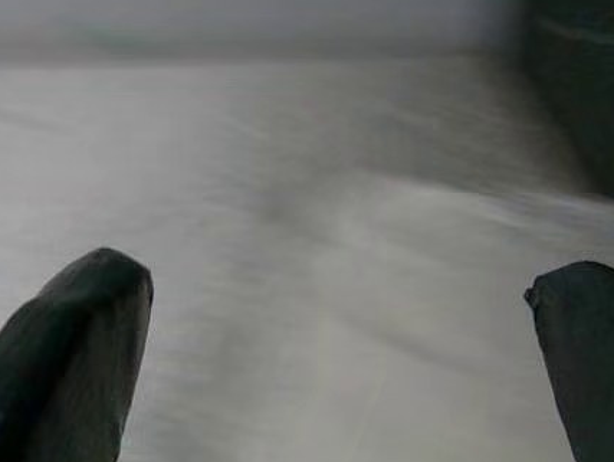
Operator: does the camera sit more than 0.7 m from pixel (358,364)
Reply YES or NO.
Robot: NO
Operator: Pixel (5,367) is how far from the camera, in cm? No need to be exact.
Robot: Depth: 6 cm.
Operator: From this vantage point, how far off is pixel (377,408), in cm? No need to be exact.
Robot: It's 34 cm away.
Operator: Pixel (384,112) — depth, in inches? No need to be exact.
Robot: Approximately 40 in.
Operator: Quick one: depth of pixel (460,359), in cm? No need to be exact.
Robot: 36 cm or so.
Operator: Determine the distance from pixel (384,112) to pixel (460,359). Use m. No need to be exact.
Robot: Just about 0.72 m.
